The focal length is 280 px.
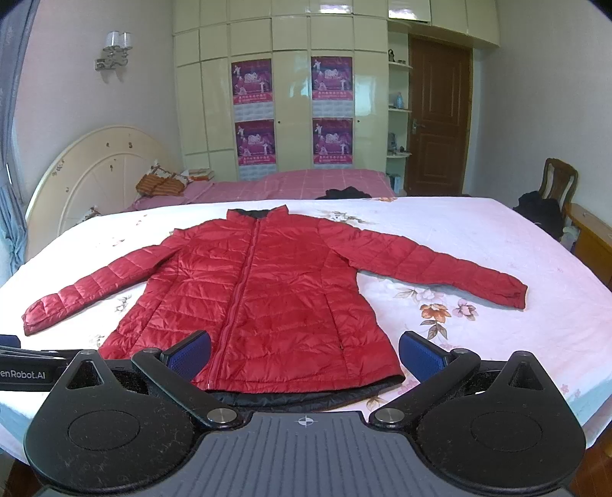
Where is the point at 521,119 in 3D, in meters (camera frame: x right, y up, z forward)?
(2.075, 1.420, 1.911)

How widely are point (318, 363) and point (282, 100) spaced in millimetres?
2583

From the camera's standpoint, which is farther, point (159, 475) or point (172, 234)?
point (172, 234)

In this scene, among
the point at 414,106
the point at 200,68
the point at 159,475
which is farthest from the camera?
the point at 414,106

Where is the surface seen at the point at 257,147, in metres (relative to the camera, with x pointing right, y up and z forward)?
(-0.486, 1.135, 2.565)

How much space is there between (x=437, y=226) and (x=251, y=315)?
599 millimetres

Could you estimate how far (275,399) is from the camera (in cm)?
31.0

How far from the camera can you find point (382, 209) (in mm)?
874

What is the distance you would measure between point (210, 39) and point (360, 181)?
199.9 cm

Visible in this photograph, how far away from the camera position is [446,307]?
0.459 meters

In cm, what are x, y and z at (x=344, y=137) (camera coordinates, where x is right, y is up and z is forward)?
(34.3, 121.7, 251.4)

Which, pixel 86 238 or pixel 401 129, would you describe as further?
pixel 401 129

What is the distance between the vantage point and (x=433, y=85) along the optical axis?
8.390 feet

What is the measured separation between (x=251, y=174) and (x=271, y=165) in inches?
8.57

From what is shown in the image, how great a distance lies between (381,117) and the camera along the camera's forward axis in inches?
94.52

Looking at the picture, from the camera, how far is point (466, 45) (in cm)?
215.5

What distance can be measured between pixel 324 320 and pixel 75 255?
798 mm

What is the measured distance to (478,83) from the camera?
2.456 metres

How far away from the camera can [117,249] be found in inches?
27.36

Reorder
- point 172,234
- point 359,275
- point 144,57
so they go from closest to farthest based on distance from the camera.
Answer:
point 359,275
point 172,234
point 144,57

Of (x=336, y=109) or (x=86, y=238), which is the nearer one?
(x=86, y=238)

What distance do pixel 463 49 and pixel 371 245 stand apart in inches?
134.89

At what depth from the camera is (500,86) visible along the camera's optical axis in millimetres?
2088
